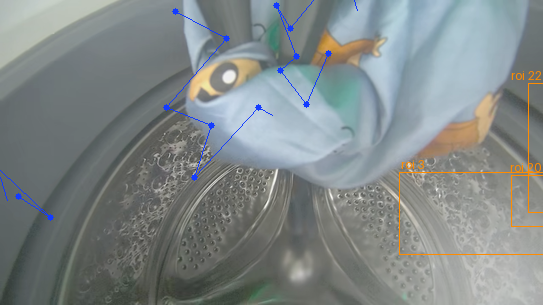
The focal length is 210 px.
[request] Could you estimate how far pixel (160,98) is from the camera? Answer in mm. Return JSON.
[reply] {"value_mm": 195}
